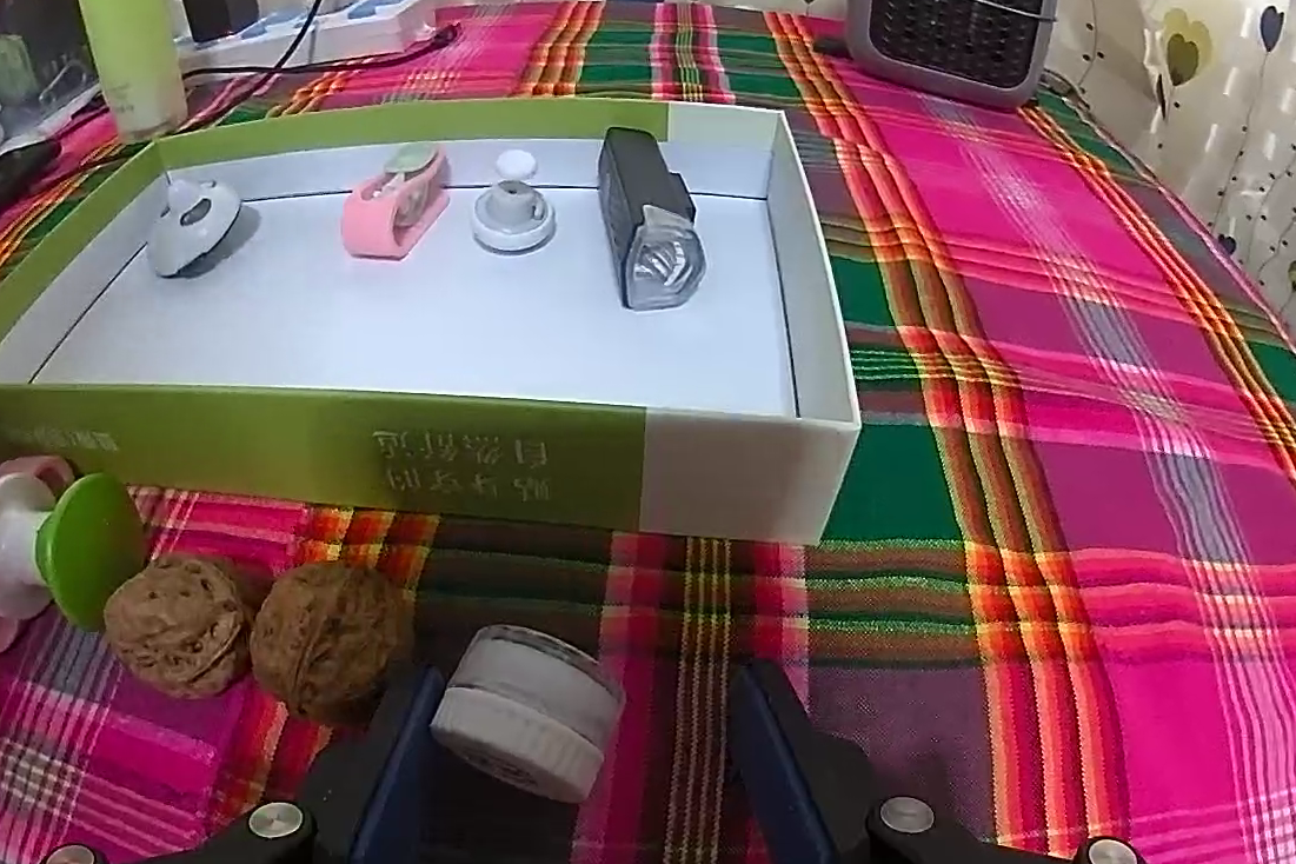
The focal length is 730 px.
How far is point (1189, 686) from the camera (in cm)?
11.4
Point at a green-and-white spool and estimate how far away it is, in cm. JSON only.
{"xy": [58, 550], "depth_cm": 11.5}
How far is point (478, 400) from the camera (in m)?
0.121
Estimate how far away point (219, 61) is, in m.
0.372
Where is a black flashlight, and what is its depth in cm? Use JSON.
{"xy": [645, 238], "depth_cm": 17.2}
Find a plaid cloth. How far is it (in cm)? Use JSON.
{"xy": [1116, 473], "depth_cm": 15.2}
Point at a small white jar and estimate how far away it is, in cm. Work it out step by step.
Location: (523, 715)
Edge pixels: (452, 675), (608, 746)
Size in pixels = sqrt((608 - 452)**2 + (746 - 675)**2) = 171 px
True size ~ 2.6 cm
Distance = focal length * true size / size in pixels = 730 * 2.6 / 171 = 11.1 cm
